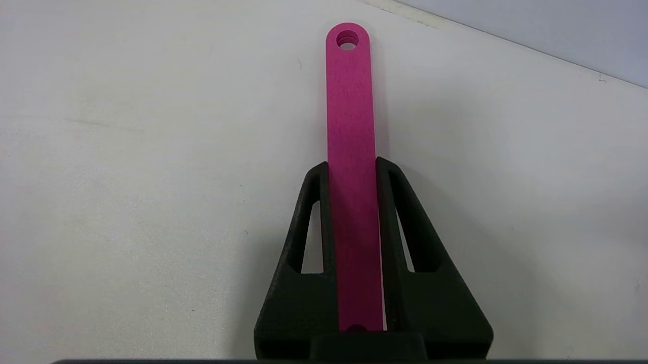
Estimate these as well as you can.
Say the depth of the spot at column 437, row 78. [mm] about 136 millimeters
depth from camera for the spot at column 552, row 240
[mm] about 121 millimeters
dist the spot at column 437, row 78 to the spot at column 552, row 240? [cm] about 7.7 centimeters
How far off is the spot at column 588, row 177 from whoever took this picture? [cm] about 12.5 centimeters
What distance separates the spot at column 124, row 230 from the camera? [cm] about 12.8 centimeters
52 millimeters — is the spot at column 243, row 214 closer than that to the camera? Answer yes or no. no
